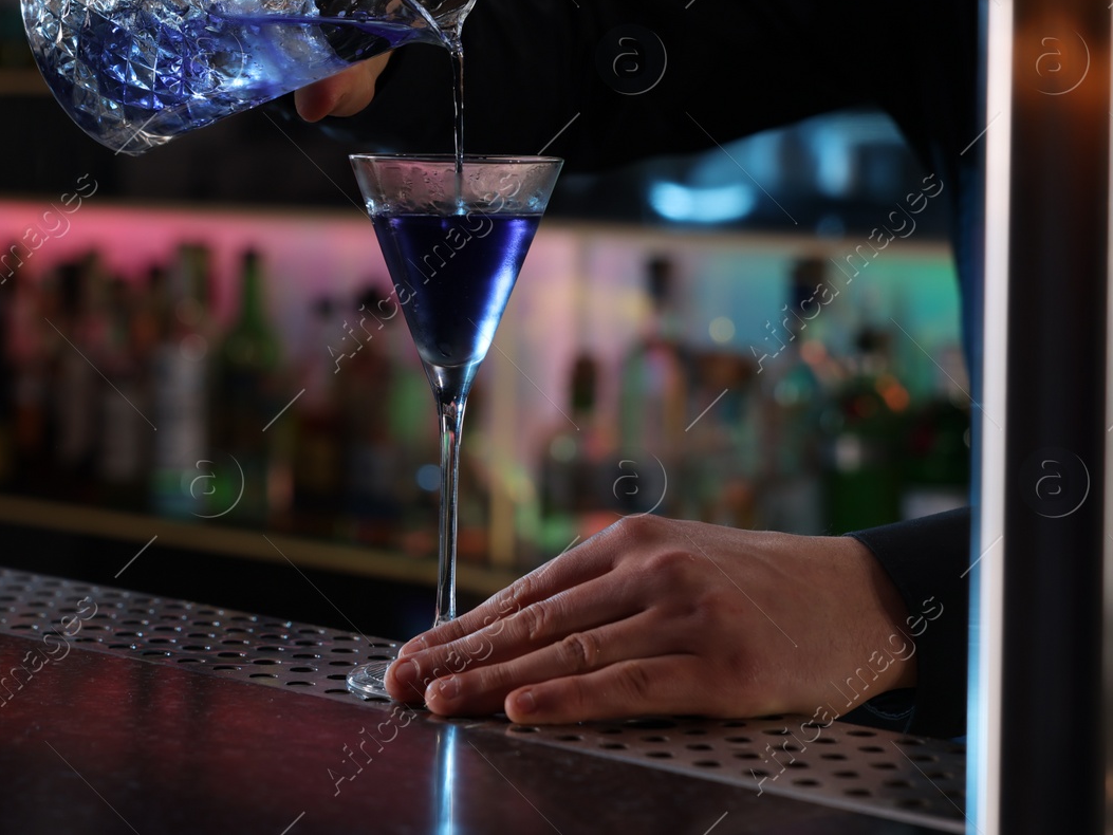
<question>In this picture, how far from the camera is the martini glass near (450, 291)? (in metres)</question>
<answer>Around 0.83 m.</answer>
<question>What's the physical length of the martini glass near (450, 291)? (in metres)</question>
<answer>It's about 0.18 m long.</answer>
